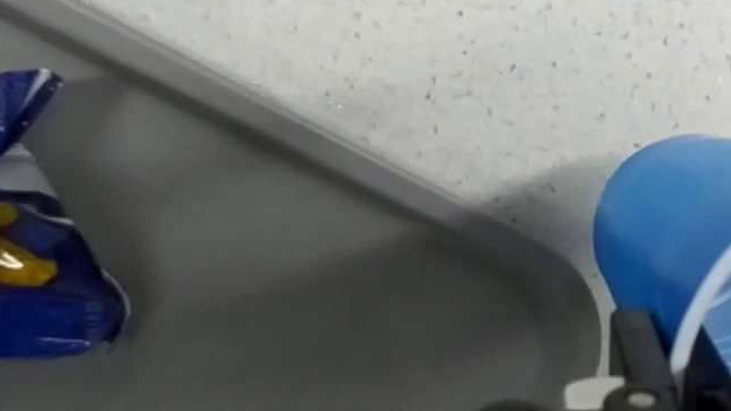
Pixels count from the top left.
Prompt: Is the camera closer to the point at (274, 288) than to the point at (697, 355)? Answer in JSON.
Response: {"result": false}

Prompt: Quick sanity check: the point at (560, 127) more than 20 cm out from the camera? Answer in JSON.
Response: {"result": true}

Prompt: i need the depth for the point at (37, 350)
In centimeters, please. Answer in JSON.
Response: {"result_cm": 28.6}

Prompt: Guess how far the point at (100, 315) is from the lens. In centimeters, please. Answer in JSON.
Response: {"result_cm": 28.2}

